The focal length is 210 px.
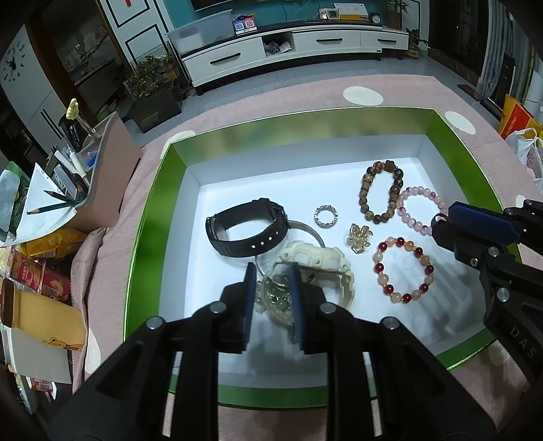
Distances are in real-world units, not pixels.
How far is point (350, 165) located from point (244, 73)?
1.613 meters

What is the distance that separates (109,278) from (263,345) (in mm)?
214

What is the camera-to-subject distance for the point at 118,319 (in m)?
0.172

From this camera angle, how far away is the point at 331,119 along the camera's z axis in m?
0.170

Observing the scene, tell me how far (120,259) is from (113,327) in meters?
0.091

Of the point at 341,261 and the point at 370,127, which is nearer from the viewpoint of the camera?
the point at 341,261

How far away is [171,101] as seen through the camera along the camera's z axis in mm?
1243

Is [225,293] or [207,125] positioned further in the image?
[207,125]

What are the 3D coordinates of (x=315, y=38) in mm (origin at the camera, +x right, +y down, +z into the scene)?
(343, -1379, 1171)

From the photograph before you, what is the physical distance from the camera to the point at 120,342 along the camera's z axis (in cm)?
15.7

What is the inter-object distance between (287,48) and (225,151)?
1.663 metres

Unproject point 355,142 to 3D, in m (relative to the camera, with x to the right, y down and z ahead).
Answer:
(0.086, -0.074, 0.193)

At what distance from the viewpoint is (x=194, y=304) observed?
17.0 cm

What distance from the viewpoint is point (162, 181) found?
168 millimetres

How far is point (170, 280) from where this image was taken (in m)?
0.158

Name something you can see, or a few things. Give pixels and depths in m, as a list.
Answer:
- cream watch (317,267): 0.136 m
- green box (142,237): 0.134 m

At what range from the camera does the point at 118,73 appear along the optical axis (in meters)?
2.106

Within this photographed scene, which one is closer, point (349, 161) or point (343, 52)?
point (349, 161)
